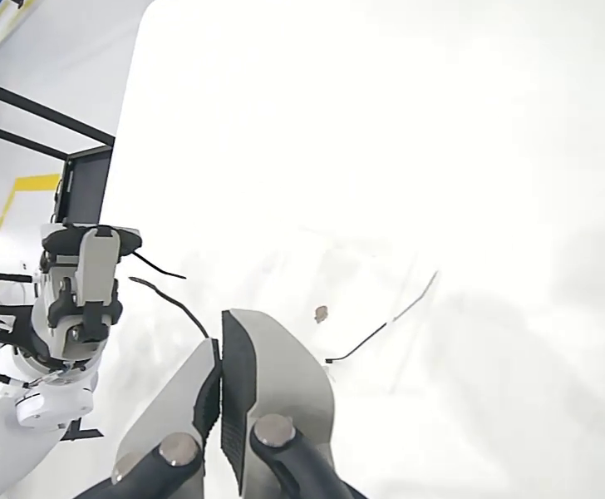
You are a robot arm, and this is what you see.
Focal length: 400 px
From the surface at (586, 452) to the surface at (22, 161) it is 113.7 in.
The nearer to the camera, of the surface at (22, 161) and the surface at (164, 374), is the surface at (164, 374).
The surface at (494, 413) is at a depth of 9.5 in.
The distance between the lens and the surface at (347, 104) is 13.7 in.
